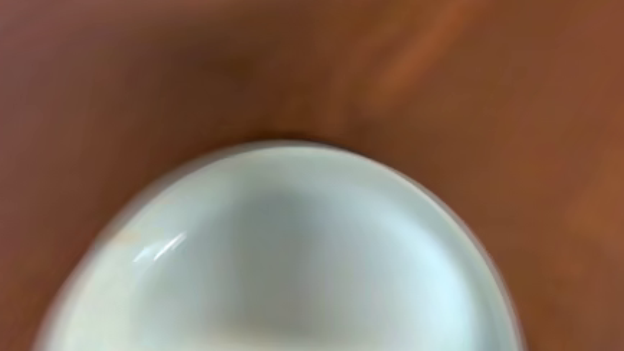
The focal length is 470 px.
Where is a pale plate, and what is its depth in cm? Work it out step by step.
Pixel: (289, 262)
Endpoints: (49, 316), (514, 316)
Size in pixels = 514 − 49 = 465 px
Physical size ≈ 22.1 cm
Depth = focal length × physical size ÷ size in pixels = 470 × 22.1 ÷ 465 = 22.3 cm
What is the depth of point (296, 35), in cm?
26.1
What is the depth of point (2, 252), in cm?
23.5
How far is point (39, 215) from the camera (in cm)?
24.0
